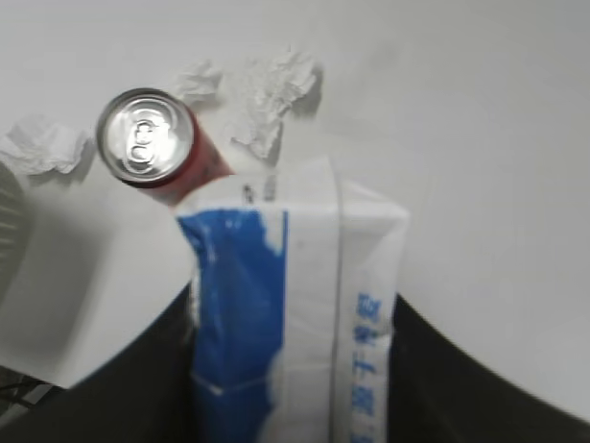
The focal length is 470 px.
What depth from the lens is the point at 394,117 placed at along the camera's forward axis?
0.39 m

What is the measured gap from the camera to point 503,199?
376 mm

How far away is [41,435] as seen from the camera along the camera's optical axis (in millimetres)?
58

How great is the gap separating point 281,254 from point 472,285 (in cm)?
32.6

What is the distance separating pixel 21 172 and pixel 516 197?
403 mm

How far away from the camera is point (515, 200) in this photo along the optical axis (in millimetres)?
376

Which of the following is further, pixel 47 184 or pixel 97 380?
pixel 47 184

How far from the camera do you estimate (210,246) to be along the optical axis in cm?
7.3

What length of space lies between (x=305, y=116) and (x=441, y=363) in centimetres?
33.8

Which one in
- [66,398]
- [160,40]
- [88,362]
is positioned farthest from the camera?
[160,40]

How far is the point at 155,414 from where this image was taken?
6.4 centimetres

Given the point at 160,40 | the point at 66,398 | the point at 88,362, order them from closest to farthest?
the point at 66,398, the point at 88,362, the point at 160,40

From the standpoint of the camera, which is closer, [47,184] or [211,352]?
[211,352]

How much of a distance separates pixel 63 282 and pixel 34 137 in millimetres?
121

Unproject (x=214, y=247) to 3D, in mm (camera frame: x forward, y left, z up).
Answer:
(73, 13, -4)

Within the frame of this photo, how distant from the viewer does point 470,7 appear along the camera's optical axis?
404mm

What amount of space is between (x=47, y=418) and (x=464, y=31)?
1.398 ft

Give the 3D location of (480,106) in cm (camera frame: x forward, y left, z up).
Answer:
(39.0, -15.3, 9.6)

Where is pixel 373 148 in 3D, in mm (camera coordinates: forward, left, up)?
(388, -65, 60)

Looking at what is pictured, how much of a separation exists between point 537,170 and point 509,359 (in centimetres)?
14.9

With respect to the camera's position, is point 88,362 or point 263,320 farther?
point 88,362

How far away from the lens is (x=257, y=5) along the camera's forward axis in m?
0.41

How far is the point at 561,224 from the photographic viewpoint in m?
0.37
